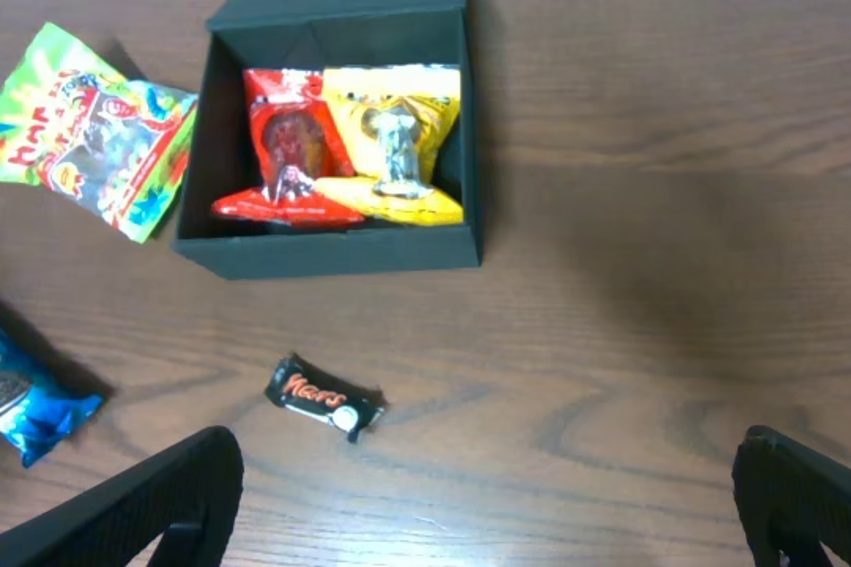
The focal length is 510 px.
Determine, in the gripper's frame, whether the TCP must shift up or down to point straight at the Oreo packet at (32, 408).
down
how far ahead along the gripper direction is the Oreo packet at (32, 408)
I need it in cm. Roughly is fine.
20 centimetres
